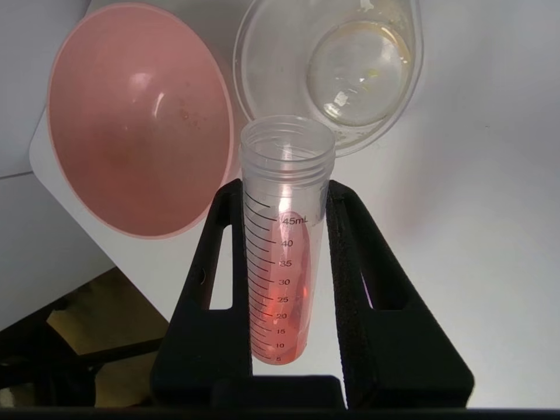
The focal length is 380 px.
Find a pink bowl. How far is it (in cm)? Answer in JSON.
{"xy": [141, 115], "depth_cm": 31.2}
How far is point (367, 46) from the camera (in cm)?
24.3
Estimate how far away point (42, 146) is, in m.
0.389
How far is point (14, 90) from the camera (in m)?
0.326
